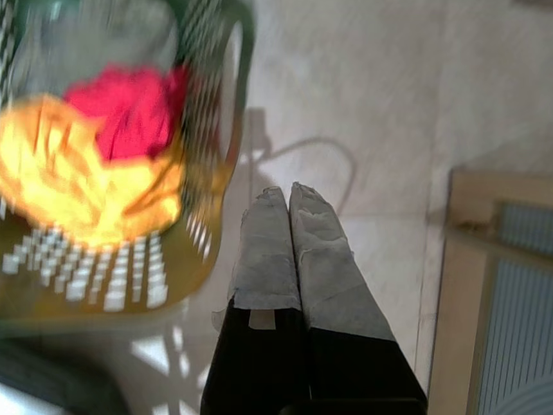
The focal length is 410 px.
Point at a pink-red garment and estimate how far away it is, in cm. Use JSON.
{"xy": [135, 99], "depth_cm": 51.4}
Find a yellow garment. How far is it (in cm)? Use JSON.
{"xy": [110, 200], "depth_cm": 52.4}
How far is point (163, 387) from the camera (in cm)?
68.2
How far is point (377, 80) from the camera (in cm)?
73.8
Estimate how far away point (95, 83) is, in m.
0.53
